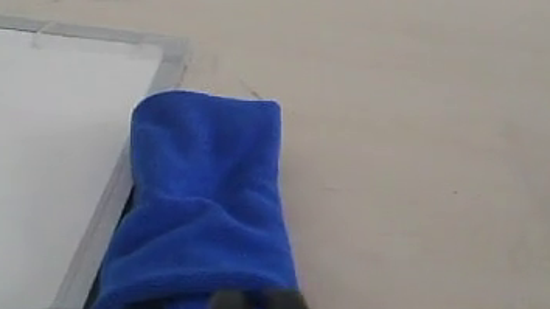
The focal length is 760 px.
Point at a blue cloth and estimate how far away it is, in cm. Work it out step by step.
Location: (202, 232)
Edge pixels: (123, 219), (288, 239)
Size in the image = √((288 − 123)² + (239 − 219)²) = 166 px
Real size ≈ 7.7 cm
Depth = focal length × real size / size in the image = 760 × 7.7 / 166 = 35.3 cm
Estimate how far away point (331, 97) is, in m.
0.50
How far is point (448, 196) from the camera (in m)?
0.42
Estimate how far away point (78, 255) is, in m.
0.37
